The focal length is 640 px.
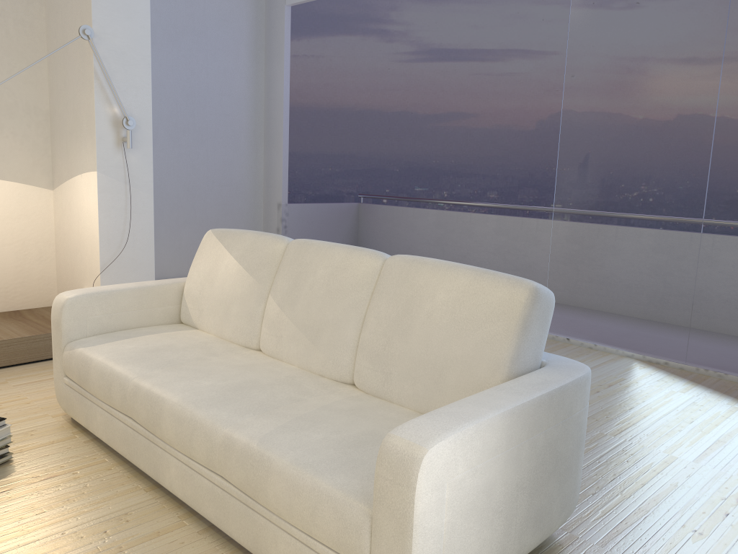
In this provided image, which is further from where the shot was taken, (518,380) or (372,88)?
(372,88)

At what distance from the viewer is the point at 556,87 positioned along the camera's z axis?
31.1 feet

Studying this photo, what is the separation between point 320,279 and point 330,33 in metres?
8.02

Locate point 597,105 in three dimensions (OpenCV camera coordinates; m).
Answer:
(1.52, -1.14, 4.26)

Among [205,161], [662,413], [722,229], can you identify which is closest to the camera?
[662,413]

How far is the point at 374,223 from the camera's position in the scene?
7.33m

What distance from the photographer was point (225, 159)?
650cm

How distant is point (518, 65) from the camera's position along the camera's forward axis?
31.1ft

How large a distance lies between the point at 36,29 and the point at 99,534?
3372 millimetres

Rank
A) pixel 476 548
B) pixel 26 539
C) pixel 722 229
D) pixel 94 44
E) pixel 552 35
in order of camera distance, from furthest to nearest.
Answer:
pixel 552 35, pixel 722 229, pixel 94 44, pixel 26 539, pixel 476 548

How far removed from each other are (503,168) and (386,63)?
2.38m

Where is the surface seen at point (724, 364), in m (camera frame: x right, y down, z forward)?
(2.14, 0.53, 3.85)

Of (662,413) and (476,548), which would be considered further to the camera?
(662,413)

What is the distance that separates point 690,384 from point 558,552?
216 centimetres

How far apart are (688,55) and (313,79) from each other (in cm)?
674

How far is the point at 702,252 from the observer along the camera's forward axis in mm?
3880

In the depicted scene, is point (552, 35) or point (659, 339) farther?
point (552, 35)

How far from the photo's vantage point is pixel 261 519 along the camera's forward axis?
182 cm

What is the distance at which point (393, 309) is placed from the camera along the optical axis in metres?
2.21

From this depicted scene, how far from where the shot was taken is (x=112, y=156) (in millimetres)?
3784

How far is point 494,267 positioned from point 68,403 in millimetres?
4326

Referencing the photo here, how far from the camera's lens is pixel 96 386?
253cm

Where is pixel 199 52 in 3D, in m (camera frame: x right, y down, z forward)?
(-1.62, -2.15, 6.13)
